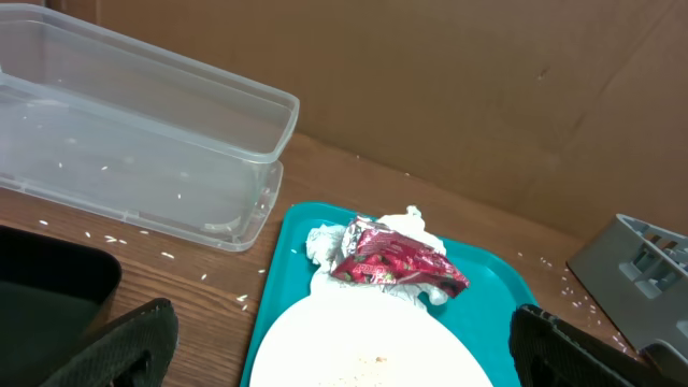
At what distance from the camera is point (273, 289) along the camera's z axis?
0.29 metres

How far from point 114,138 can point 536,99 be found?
56.6 centimetres

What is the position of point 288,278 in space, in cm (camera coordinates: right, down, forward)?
(-5.2, 7.7, 32.0)

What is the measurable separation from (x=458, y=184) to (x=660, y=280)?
0.30 meters

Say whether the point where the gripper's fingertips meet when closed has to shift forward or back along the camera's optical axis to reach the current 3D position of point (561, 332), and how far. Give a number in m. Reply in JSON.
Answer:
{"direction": "back", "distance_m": 0.020}

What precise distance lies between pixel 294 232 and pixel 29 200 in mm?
232

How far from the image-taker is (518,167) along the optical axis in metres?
0.60

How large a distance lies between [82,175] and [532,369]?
1.192ft

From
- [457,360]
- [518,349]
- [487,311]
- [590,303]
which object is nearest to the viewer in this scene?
[518,349]

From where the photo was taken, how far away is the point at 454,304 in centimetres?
36.8

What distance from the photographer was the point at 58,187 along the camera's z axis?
30.7 cm

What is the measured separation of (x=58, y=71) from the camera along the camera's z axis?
15.89 inches

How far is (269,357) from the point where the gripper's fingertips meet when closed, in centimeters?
16.1

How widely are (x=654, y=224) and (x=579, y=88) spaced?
1.032 feet

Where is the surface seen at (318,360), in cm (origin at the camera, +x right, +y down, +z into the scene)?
(-2.0, 12.0, 25.1)

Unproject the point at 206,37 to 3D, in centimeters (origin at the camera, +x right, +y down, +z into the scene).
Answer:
(-22.1, -25.1, 55.1)

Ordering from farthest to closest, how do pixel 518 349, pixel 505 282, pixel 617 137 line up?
pixel 617 137
pixel 505 282
pixel 518 349

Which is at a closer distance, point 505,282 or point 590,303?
point 505,282

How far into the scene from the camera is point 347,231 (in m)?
0.33

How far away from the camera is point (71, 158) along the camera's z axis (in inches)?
11.80

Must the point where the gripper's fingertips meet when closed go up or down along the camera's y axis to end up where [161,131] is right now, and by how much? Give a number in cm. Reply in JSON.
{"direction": "up", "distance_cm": 8.1}

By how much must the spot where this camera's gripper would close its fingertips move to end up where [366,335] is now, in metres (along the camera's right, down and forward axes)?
(0.017, 0.081, 0.188)

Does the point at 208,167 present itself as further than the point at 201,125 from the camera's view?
No

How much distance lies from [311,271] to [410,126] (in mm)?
347

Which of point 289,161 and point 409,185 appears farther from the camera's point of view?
point 409,185

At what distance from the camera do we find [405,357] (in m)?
0.28

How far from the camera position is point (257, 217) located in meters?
0.37
